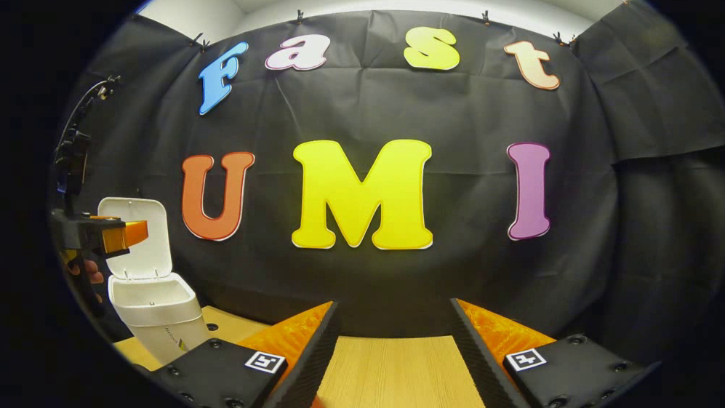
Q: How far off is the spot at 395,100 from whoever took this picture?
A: 61.1 centimeters
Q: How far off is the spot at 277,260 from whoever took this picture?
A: 61.1 centimeters
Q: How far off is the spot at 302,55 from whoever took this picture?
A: 65.9 centimeters
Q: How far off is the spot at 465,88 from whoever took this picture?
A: 60.1 centimeters
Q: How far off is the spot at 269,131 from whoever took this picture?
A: 63.8 centimeters
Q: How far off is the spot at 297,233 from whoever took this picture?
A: 60.4 centimeters
